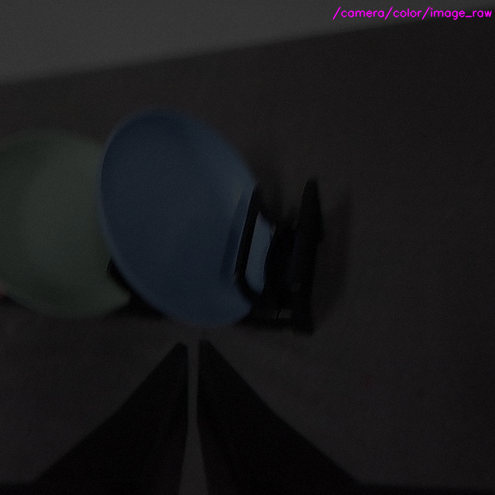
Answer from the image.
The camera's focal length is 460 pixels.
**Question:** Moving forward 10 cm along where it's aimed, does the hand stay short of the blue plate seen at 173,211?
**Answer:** Yep.

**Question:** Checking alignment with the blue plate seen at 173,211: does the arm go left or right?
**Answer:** Left.

